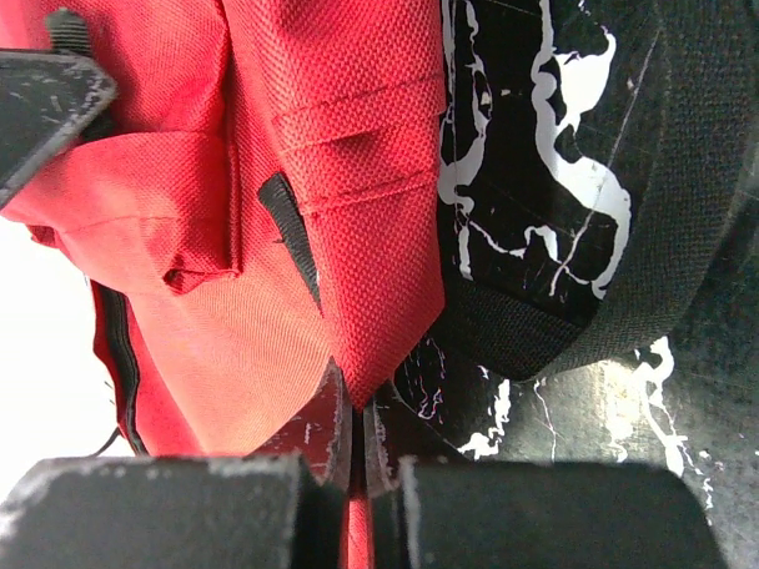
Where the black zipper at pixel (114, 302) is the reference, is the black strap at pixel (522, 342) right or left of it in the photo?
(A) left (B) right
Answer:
(B) right
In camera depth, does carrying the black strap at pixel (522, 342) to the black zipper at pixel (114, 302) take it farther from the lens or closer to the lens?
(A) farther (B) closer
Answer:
(A) farther
